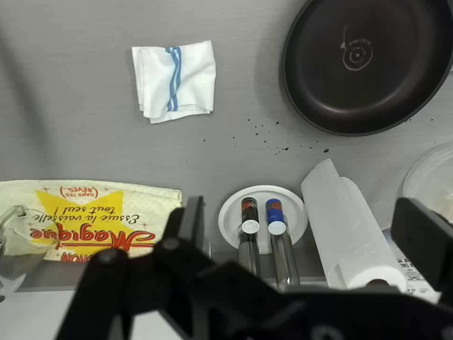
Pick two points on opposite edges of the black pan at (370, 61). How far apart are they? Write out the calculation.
Real size: about 30.1 cm
Edges: (281, 68), (450, 68)
Apparent size = 450 - 281 = 169 px
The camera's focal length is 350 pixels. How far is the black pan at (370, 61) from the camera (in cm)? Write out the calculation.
Depth = focal length * real size / apparent size = 350 * 30.1 / 169 = 62.3 cm
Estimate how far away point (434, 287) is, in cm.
13.4
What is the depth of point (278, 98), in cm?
72.9
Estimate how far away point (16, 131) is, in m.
0.791
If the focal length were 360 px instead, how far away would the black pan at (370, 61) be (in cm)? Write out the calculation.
Depth = focal length * real size / apparent size = 360 * 30.1 / 169 = 64.1 cm
